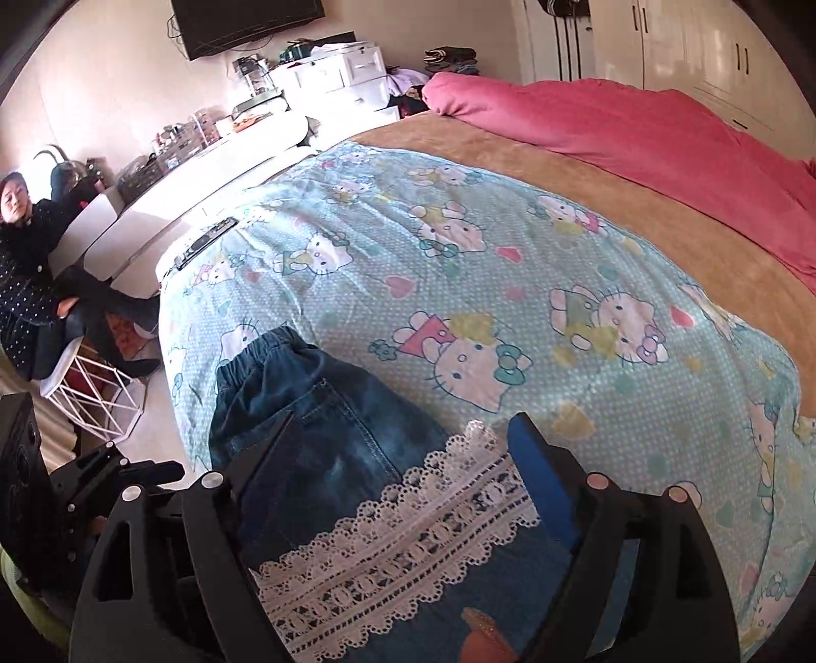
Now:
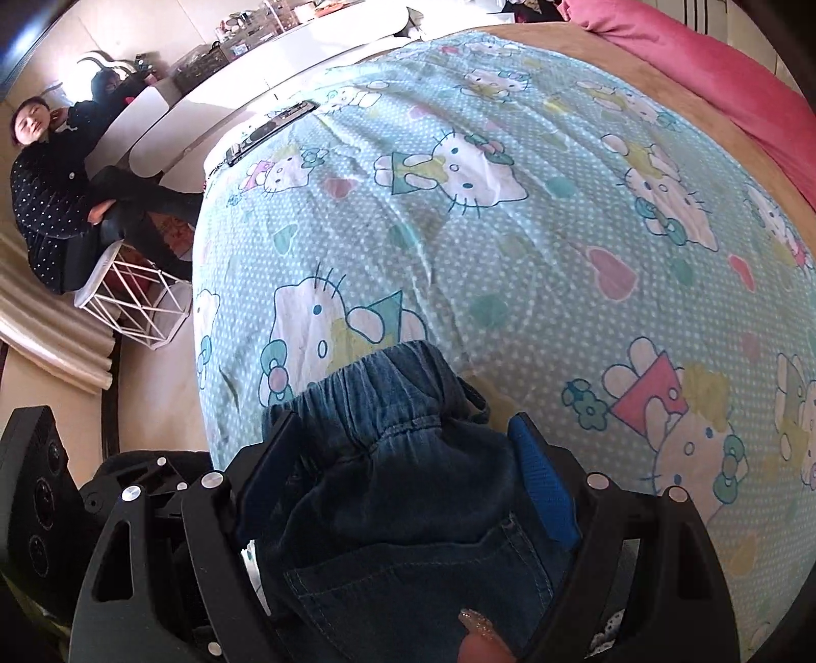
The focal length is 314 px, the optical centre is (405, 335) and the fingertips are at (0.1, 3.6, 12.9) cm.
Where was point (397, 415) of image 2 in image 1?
[273, 345]
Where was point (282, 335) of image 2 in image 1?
[226, 356]
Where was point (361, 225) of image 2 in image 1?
[266, 295]
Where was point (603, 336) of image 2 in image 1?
[392, 317]
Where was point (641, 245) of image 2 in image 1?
[421, 265]
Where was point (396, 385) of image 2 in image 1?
[273, 337]
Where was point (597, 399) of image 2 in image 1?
[390, 346]
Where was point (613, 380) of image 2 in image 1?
[398, 335]
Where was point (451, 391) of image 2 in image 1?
[296, 338]
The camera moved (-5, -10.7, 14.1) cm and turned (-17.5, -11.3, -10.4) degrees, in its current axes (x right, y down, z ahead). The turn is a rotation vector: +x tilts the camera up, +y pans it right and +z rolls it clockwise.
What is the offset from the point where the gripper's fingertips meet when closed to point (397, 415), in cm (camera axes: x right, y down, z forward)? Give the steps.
In image 1: (273, 345)
Lens distortion: small
Without the rotation = (273, 345) rotated by (17.5, 11.3, 10.4) degrees = (346, 231)
Parallax in y = 231 - 415 = -184 px
Pixels from centre = 231 - 335 = -104 px
Depth = (focal length * move down - pixels from centre * move ahead) / parallax = (314 * (-10.7) - (-104) * 14.1) / (-184) = (-3359.8 - (-1466.4)) / (-184) = -1893.4 / (-184) = 10.3 cm
Right of the camera = (x - centre x) * depth / focal length = (397 - 405) * 10.3 / 314 = -0.3 cm
Down from the camera = (y - centre y) * depth / focal length = (415 - 335) * 10.3 / 314 = 2.6 cm
From the fingertips = (right, down, depth) - fingertips = (-0.3, 2.6, 10.3) - (0.1, 3.6, 12.9) = (-0.4, -1.0, -2.6) cm
Between the fingers? maybe
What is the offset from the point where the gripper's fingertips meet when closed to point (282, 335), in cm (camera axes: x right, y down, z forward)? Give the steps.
In image 1: (226, 356)
Lens distortion: significant, but it mostly cancels in the depth
Without the rotation = (226, 356) rotated by (17.5, 11.3, 10.4) degrees = (303, 235)
Parallax in y = 235 - 335 = -100 px
Pixels from centre = 235 - 335 = -100 px
Depth = (focal length * move down - pixels from centre * move ahead) / parallax = (314 * (-10.7) - (-100) * 14.1) / (-100) = (-3359.8 - (-1410)) / (-100) = -1949.8 / (-100) = 19.5 cm
Right of the camera ≈ -8.1 cm
Down from the camera ≈ 0.0 cm
From the fingertips = (right, down, depth) - fingertips = (-8.1, 0.0, 19.5) - (0.1, 3.6, 12.9) = (-8.2, -3.6, 6.6) cm
Between the fingers? no
